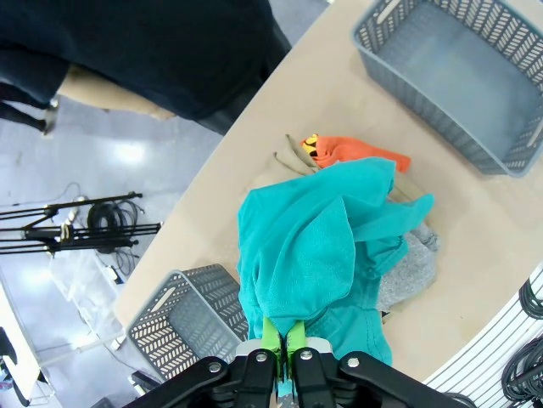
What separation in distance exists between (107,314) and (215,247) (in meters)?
1.660

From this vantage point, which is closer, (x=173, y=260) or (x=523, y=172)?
(x=523, y=172)

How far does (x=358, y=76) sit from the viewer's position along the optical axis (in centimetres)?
47.5

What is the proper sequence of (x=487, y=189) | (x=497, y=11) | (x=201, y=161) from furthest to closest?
(x=201, y=161) > (x=487, y=189) > (x=497, y=11)

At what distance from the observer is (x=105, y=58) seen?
0.363m

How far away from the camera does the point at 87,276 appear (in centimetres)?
187.6

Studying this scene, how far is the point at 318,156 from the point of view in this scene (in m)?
0.430

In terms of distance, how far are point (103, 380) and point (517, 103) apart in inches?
118.23

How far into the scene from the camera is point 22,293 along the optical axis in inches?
98.98

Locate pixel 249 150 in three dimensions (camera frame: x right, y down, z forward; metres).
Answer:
(-0.047, -0.124, 0.551)

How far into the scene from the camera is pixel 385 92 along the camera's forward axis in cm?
46.3

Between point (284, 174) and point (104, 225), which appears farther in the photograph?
point (104, 225)

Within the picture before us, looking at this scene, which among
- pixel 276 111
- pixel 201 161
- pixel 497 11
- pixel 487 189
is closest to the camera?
pixel 497 11

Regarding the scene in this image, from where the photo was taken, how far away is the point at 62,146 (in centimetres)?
203.0

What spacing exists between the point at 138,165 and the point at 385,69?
1685 millimetres

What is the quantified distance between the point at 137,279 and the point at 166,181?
1.085 meters

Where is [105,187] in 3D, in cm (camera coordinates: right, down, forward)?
(-114.9, -20.4, 184.9)

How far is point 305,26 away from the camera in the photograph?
1.352m

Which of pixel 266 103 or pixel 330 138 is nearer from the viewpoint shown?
pixel 330 138

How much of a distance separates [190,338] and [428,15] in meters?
0.805

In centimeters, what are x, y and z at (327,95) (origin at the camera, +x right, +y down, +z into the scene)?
(8.9, -21.1, 49.7)

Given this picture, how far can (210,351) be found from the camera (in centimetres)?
61.1

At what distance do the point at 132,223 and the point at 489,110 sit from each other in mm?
1851
